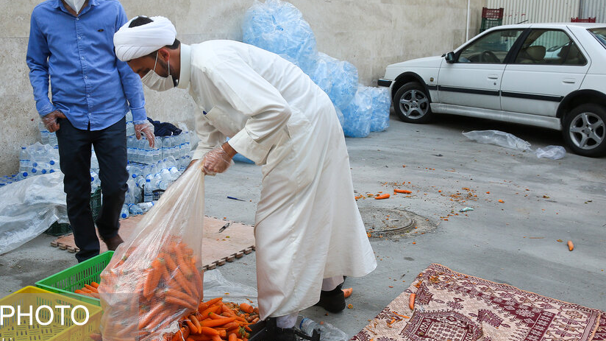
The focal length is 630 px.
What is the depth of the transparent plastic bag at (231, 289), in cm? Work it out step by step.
Endpoints: (202, 284), (256, 289)
Physical size: about 36.4 cm
Apparent size = sqrt((256 - 202)^2 + (289 - 284)^2) = 54 px
Depth = focal length * physical size / apparent size = 630 * 36.4 / 54 = 424.7 cm
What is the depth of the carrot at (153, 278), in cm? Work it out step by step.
Endpoints: (161, 257), (144, 297)
Physical size: about 22.2 cm
Apparent size = sqrt((161 - 144)^2 + (297 - 257)^2) = 43 px
Depth = focal length * physical size / apparent size = 630 * 22.2 / 43 = 325.3 cm
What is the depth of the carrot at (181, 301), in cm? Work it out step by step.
Endpoints: (164, 294), (198, 304)
Physical size: about 18.5 cm
Apparent size = sqrt((198 - 164)^2 + (304 - 294)^2) = 35 px
Depth = focal length * physical size / apparent size = 630 * 18.5 / 35 = 333.0 cm
